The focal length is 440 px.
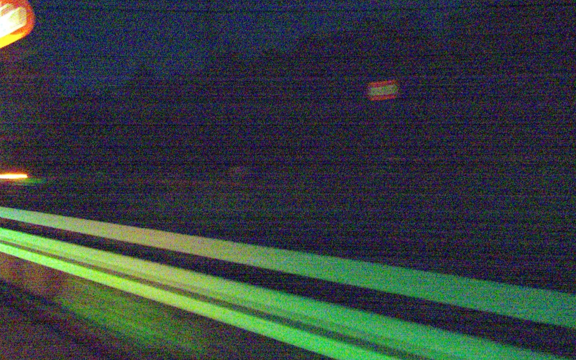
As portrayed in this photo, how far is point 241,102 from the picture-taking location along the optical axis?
38.9 m

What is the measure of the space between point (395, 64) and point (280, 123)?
9.78 meters

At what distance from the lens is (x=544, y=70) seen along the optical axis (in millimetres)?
23780

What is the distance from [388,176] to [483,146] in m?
5.44

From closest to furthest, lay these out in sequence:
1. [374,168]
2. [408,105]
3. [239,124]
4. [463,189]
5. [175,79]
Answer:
[463,189] < [374,168] < [408,105] < [239,124] < [175,79]

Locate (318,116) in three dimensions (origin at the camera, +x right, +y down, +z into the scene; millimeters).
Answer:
(2159, -4527, 32274)

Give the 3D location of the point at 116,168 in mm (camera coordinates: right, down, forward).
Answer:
(-18293, -1147, 45426)

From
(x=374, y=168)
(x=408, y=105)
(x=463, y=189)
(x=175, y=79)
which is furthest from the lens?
(x=175, y=79)

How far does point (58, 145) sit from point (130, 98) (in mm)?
14594

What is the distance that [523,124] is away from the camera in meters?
23.8

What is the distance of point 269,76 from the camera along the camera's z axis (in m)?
40.3

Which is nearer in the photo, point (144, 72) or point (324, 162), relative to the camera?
point (324, 162)

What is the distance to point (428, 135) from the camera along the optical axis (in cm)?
2659

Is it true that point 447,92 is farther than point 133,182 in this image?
No

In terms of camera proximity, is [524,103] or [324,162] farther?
[324,162]

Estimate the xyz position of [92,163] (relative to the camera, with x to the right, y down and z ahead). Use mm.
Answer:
(-22159, -1761, 48078)

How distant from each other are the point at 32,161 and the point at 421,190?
5492 centimetres

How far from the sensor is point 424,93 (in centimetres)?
3060

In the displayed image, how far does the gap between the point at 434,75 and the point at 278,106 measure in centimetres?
1142

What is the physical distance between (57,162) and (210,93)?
2722cm

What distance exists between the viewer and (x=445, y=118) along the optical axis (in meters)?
26.4

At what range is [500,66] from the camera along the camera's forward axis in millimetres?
28303

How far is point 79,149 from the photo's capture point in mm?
51214
